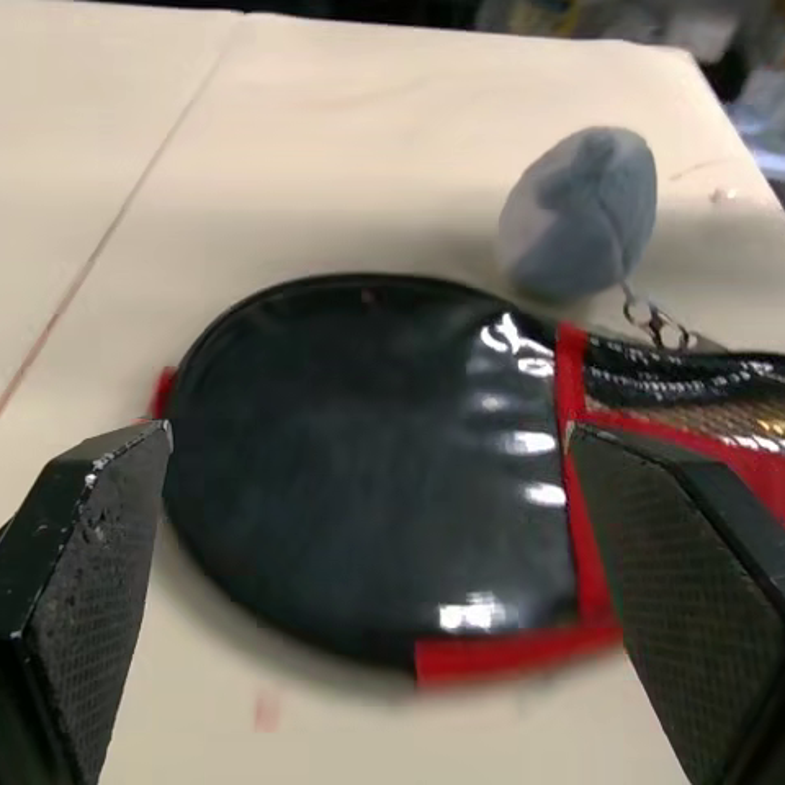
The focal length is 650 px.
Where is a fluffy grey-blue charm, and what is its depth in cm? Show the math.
Position in the image: (576, 224)
Edge pixels: (577, 133), (577, 298)
Apparent size = 298 - 133 = 165 px
Physical size ≈ 7.6 cm
Depth = focal length × physical size / apparent size = 650 × 7.6 / 165 = 29.9 cm
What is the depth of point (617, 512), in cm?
8.9
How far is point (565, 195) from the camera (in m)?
0.288
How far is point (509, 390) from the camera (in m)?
0.271
